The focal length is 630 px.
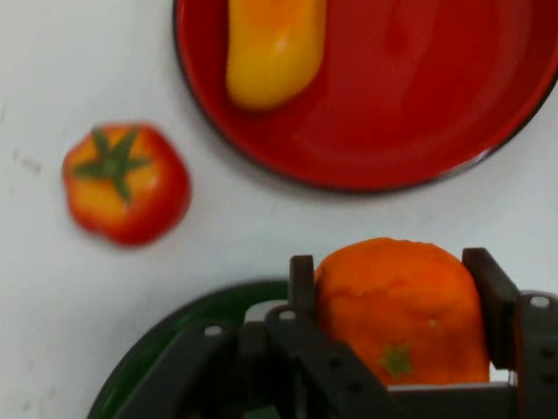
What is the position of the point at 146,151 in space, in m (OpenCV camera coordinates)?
(-0.075, -0.033, 0.364)

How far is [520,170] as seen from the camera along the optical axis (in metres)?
0.377

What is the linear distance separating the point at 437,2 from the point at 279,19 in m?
0.109

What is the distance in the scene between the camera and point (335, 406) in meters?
0.102

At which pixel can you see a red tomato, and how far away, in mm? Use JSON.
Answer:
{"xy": [125, 182], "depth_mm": 359}

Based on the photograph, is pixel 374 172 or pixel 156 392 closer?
pixel 156 392

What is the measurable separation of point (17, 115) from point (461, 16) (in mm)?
306

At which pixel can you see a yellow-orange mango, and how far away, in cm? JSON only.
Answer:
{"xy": [273, 23], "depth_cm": 37.6}

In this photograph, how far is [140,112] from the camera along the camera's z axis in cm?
43.4

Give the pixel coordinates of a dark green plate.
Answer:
(151,355)

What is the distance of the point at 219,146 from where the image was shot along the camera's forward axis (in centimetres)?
41.7

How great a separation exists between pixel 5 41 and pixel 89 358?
0.787 feet

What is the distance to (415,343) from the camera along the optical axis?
0.158 meters

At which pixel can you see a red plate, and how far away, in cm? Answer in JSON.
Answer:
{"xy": [424, 96], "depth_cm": 39.6}

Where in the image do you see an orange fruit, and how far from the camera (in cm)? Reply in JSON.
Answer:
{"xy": [404, 306], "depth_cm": 15.9}

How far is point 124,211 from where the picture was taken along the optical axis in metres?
0.358

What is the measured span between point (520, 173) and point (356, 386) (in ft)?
0.993

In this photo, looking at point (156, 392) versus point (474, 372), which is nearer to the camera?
point (156, 392)

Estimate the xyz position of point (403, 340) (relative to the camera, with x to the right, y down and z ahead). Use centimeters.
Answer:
(3.1, 3.3, 15.8)

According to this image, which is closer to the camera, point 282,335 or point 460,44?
point 282,335

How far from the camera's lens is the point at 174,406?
11.3 cm

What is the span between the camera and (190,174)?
16.33 inches
